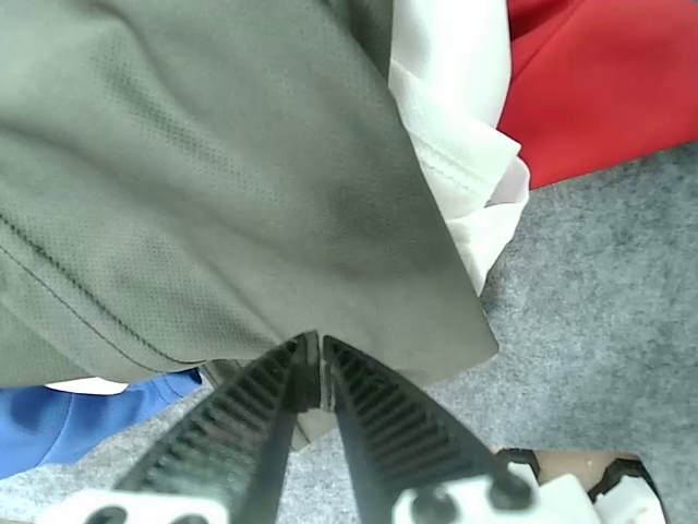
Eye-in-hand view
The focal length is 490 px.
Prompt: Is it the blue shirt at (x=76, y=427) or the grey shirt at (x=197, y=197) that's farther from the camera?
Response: The blue shirt, it's more distant.

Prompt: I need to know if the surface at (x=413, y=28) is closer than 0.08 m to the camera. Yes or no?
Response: No

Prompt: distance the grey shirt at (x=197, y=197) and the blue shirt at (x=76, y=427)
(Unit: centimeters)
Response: 12.1 cm or so.

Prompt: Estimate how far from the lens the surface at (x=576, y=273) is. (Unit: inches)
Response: That's 8.2 in.

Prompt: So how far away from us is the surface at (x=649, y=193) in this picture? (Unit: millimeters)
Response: Around 197 mm.

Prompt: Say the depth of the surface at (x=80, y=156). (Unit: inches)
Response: About 5.4 in.

